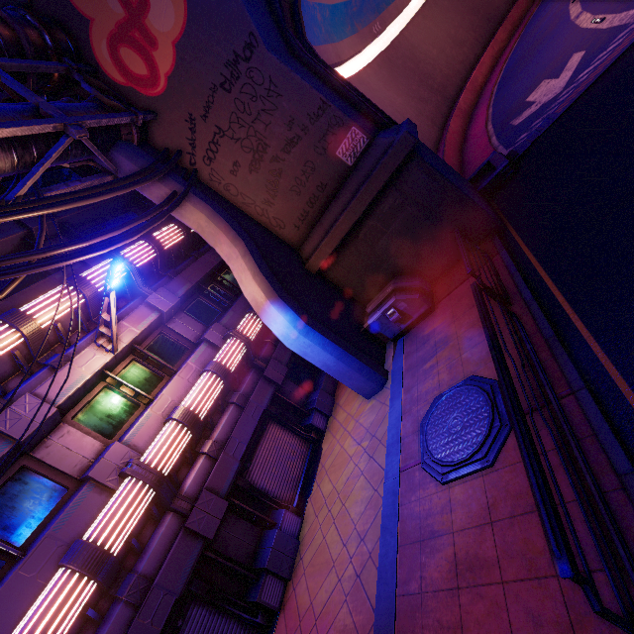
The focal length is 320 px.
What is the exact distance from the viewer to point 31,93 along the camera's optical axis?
7582 mm

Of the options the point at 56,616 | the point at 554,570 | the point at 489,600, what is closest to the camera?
the point at 554,570

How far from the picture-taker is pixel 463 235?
874cm

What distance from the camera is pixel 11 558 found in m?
6.12

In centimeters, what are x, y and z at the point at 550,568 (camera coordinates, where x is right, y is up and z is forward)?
(270, -290, 366)

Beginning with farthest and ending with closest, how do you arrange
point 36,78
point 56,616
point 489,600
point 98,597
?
1. point 36,78
2. point 98,597
3. point 56,616
4. point 489,600

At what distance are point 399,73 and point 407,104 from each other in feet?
11.7

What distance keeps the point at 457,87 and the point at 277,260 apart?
79.0ft

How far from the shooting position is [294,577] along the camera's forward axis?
7828 mm

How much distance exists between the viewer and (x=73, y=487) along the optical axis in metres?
7.27

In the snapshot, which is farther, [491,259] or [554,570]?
[491,259]

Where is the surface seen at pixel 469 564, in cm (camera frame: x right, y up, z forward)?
(214, -348, 446)

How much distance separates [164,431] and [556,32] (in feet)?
86.6

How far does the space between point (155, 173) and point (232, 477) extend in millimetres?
8969

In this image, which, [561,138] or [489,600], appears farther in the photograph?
[561,138]

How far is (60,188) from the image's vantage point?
8.81m

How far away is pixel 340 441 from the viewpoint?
1002cm

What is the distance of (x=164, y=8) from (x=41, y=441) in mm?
11733

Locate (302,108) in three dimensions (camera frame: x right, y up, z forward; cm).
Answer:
(-42, 616, 937)

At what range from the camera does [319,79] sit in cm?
1048

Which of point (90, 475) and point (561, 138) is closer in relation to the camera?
point (90, 475)

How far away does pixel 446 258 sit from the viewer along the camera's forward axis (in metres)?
10.4

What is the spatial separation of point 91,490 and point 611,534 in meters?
9.00
